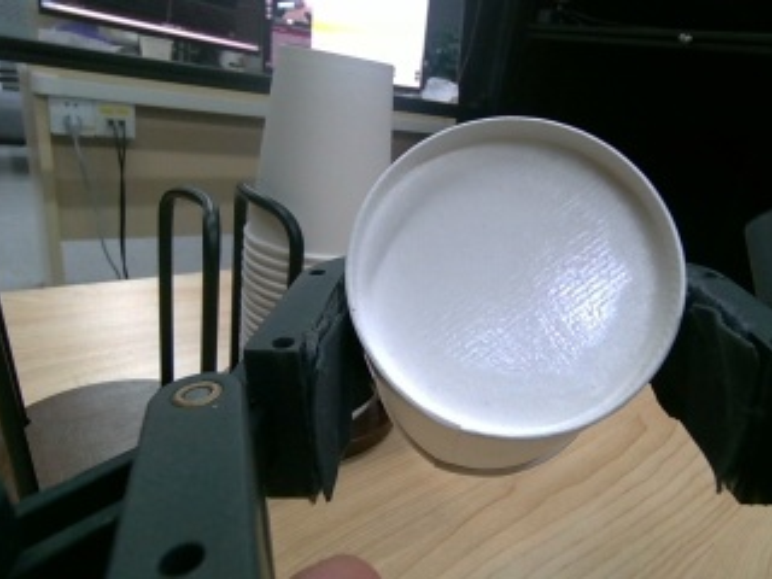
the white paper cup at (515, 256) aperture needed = 0.06 m
